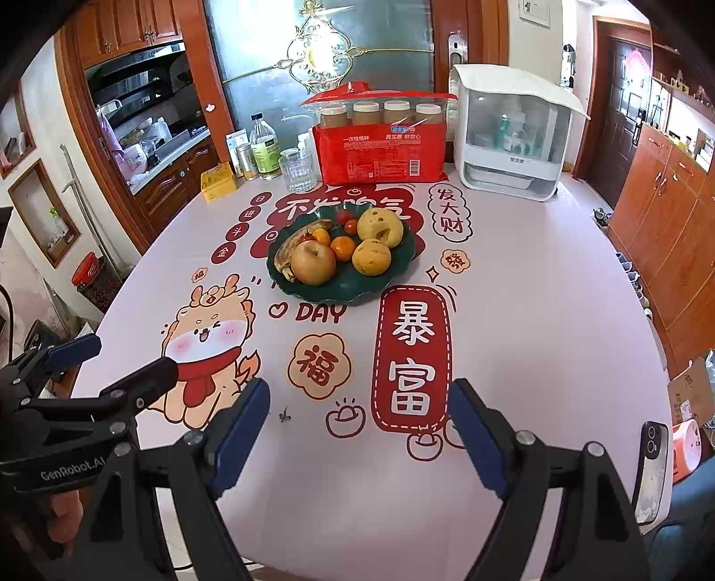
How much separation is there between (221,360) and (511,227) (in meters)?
0.56

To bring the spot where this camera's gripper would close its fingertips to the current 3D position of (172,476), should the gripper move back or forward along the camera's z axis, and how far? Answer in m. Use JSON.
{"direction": "back", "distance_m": 0.072}

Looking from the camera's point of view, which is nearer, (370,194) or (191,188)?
(370,194)

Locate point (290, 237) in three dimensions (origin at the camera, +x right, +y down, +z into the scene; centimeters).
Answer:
(-11.4, -11.7, 43.4)

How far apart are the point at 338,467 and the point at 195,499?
0.23m

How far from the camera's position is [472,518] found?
202 mm

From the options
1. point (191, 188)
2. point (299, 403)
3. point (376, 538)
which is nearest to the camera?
point (376, 538)

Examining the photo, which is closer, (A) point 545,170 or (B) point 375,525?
(B) point 375,525

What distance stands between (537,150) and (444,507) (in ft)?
2.13

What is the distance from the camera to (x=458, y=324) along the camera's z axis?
34.6 cm

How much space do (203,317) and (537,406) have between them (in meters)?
0.50

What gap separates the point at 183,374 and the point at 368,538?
1.076 ft

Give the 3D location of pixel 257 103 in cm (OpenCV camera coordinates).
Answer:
(-29.6, -59.7, 59.4)

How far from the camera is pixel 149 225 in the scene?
1094mm

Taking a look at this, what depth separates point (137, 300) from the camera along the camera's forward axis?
0.45 meters

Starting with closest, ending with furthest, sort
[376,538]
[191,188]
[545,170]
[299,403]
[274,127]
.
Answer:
1. [376,538]
2. [299,403]
3. [545,170]
4. [274,127]
5. [191,188]

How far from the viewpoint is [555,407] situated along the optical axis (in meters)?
0.26

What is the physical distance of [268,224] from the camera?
1.747 feet

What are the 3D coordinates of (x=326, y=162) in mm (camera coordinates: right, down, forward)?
(-72, -326, 550)

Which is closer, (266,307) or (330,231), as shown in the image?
(266,307)

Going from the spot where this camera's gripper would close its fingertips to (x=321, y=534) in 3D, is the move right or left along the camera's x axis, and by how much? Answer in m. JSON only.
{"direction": "left", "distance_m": 0.039}

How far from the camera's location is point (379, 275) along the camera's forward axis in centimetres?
39.6

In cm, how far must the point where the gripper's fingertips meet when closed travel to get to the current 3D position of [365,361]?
20.2

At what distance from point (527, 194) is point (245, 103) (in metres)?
0.81

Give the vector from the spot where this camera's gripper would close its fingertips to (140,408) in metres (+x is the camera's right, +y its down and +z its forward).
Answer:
(-0.101, 0.010, -0.040)

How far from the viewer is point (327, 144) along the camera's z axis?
1.669 ft

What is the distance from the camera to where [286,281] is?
0.39 metres
